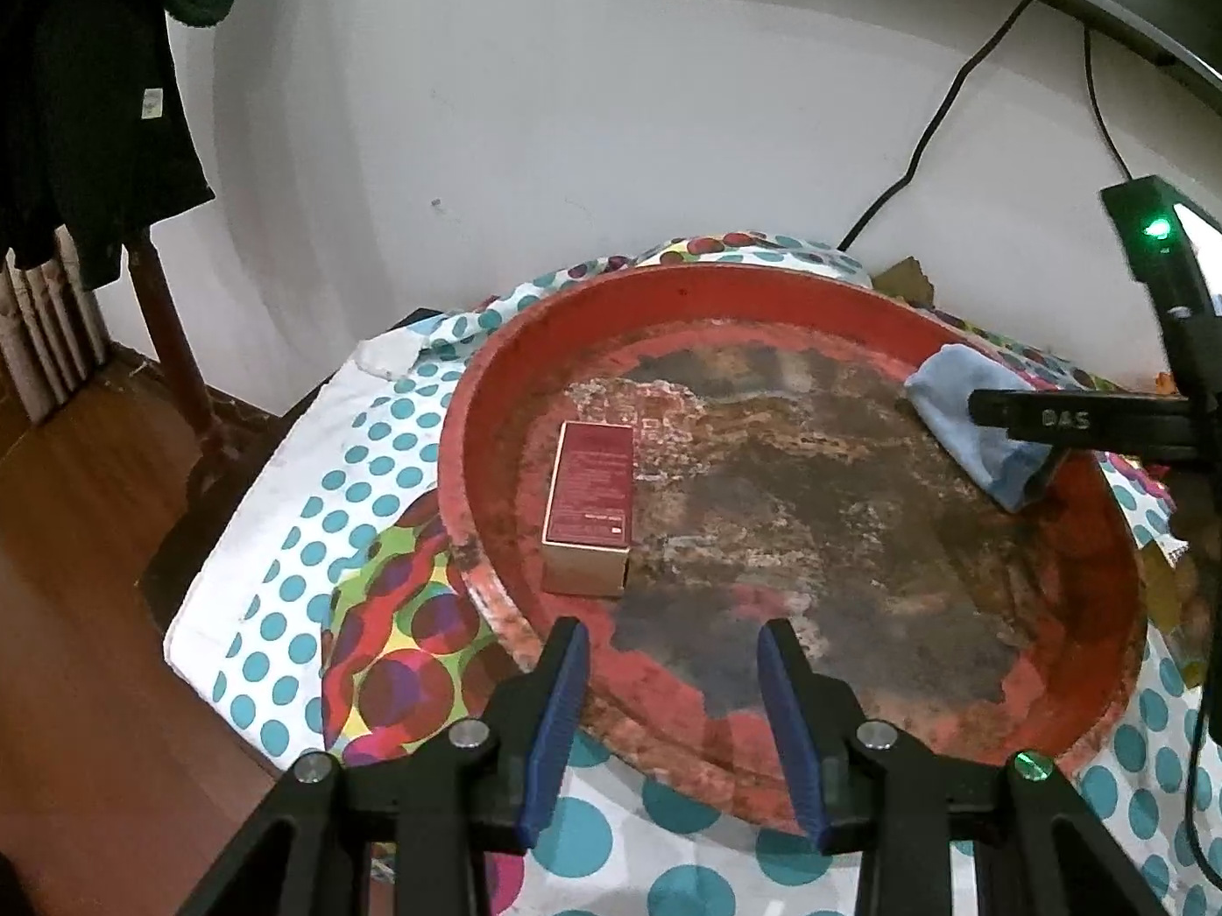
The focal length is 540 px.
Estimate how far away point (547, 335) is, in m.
0.258
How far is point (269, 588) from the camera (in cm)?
31.6
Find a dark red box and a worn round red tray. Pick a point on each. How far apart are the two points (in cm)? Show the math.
Dark red box: pixel (589, 501), depth ≈ 17.8 cm
Worn round red tray: pixel (1110, 584), depth ≈ 18.7 cm
Difference across the image ≈ 23.7 cm
Depth difference = 18.7 − 17.8 = 0.9 cm
Total distance = √(difference across the image² + depth difference²) = √(23.7² + 0.9²) = 23.7 cm
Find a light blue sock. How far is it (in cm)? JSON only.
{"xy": [949, 382], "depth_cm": 26.5}
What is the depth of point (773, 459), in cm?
25.0
